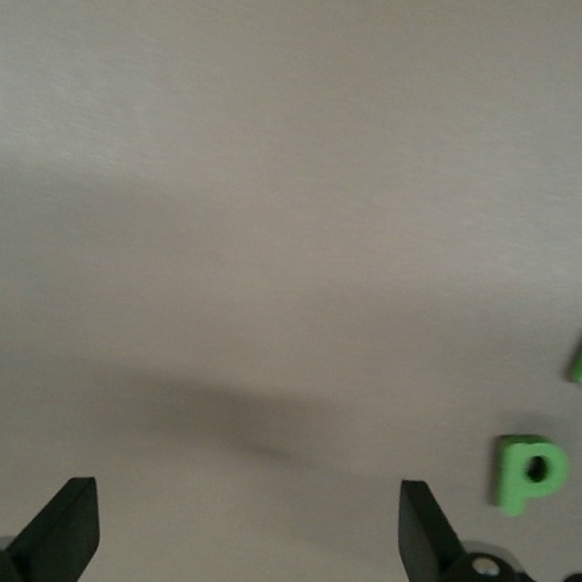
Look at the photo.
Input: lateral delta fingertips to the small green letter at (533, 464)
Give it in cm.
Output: Right 11.5 centimetres.
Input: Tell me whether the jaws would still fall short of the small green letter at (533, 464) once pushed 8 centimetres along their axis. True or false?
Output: False.
